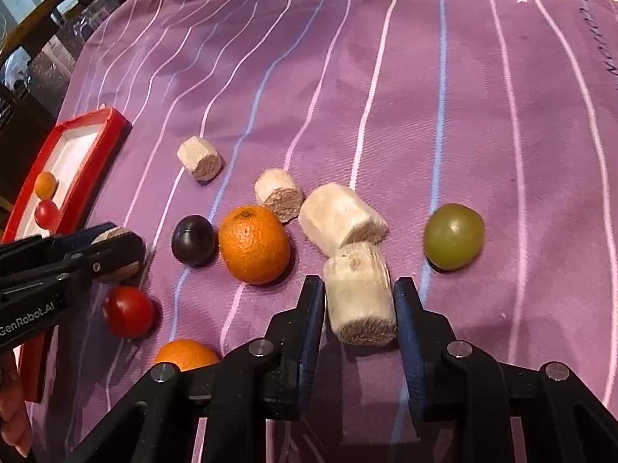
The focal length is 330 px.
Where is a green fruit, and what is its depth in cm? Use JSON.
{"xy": [454, 237], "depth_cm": 12.4}
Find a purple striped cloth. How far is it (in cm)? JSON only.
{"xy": [500, 76], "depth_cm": 18.2}
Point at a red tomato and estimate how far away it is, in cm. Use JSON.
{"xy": [127, 310], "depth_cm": 14.0}
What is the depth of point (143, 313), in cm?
14.6
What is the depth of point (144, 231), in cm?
19.3
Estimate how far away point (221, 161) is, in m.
0.20
